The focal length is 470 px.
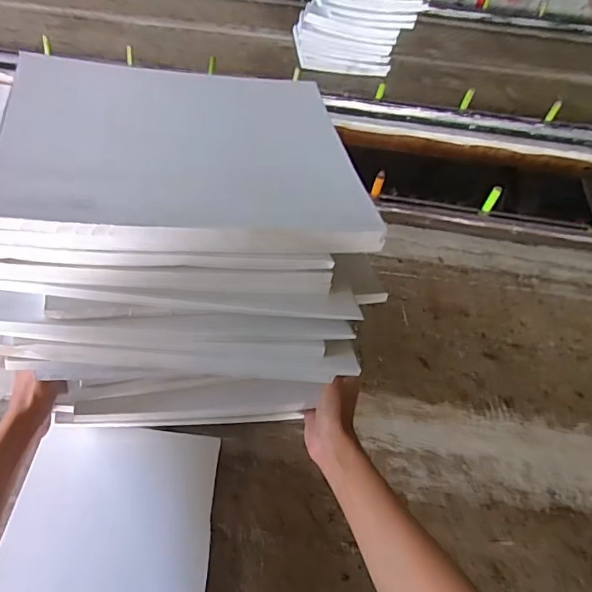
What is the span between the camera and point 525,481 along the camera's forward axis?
581 millimetres

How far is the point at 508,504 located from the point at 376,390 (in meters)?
0.18

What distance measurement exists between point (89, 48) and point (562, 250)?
1.13 m

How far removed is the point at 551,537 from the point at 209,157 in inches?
20.61

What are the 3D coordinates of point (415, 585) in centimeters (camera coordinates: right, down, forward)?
(8.1, 20.7, 34.0)

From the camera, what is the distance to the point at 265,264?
0.35 meters

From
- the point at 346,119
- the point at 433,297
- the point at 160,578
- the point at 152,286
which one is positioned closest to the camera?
the point at 152,286

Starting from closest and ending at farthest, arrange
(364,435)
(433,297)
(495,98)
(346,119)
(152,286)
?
(152,286) < (364,435) < (433,297) < (346,119) < (495,98)

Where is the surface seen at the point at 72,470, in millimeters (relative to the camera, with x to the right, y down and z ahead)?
(-229, 181, 436)

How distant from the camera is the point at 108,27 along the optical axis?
4.256 feet

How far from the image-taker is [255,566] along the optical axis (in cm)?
43.7

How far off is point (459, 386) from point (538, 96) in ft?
3.62

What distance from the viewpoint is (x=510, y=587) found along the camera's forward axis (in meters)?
0.49

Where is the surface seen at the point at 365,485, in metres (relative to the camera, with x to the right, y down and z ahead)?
(0.055, 0.164, 0.408)

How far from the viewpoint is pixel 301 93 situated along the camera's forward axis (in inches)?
18.52

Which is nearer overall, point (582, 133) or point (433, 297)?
point (433, 297)

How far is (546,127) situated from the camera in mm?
1213

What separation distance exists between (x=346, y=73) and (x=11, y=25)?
34.34 inches

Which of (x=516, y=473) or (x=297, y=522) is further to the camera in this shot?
(x=516, y=473)

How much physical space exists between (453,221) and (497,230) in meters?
0.07

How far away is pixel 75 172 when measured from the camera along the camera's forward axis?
0.32 meters

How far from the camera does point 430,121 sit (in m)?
1.19
